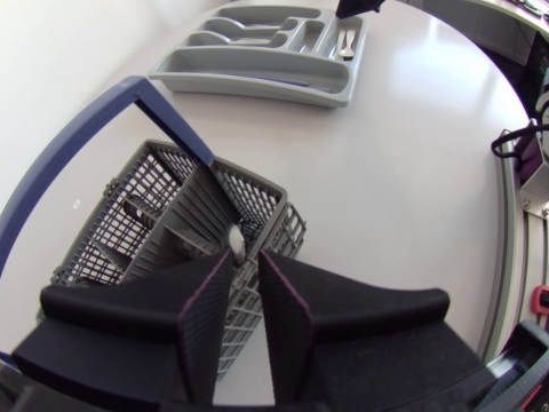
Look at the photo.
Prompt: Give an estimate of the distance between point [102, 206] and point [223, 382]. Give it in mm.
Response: about 210 millimetres

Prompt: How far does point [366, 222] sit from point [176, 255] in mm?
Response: about 193 millimetres

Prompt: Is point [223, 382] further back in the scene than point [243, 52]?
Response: no

